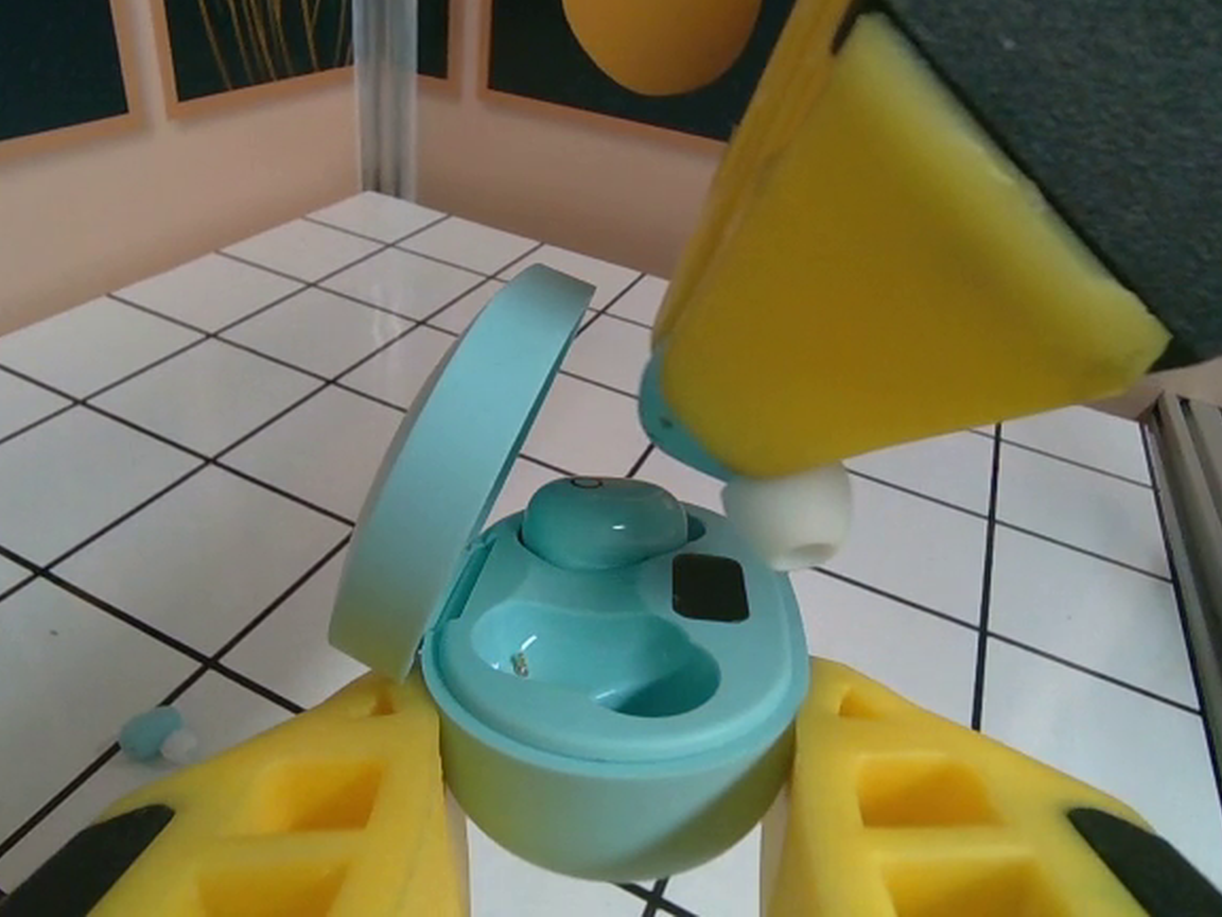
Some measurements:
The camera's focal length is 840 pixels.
in this photo, which way does the light-blue oval charging case @ (688, 671) have to slide to end up at the lid: right or left?
left

To head to the lid, should the light-blue oval charging case @ (688, 671) move down or up in the image?
up

Given the location of the lid @ (461, 434), what camera-frame translation (left/right, up/down, forward/back) would bring the tiny light-blue earbud @ (584, 523) to it? In inches, please.
left: 0.4, up: 0.4 and back: 1.0

